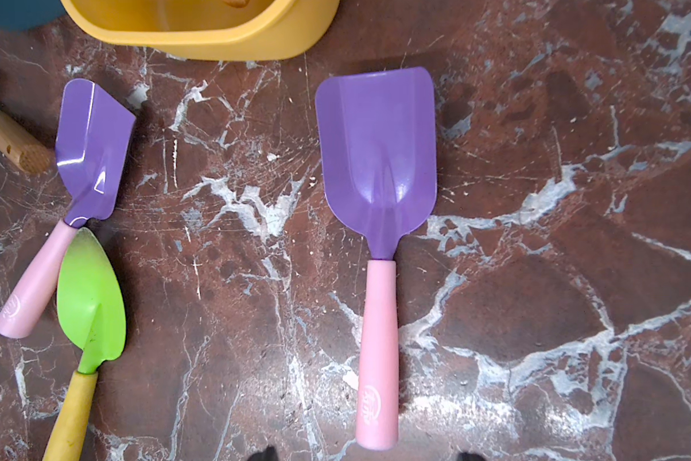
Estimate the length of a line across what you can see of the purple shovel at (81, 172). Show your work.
Actual span: about 18.4 cm
Edge pixels: (37, 320), (105, 92)
Span in the image = sqrt((105 - 37)^2 + (320 - 92)^2) = 238 px
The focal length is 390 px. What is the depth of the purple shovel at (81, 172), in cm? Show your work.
Distance = focal length * actual span / span in the image = 390 * 18.4 / 238 = 30.2 cm
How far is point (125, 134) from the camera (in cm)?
27.6
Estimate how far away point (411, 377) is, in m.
0.25
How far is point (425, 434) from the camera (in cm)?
24.9
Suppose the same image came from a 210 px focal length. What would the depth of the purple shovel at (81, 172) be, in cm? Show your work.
Distance = focal length * actual span / span in the image = 210 * 18.4 / 238 = 16.2 cm
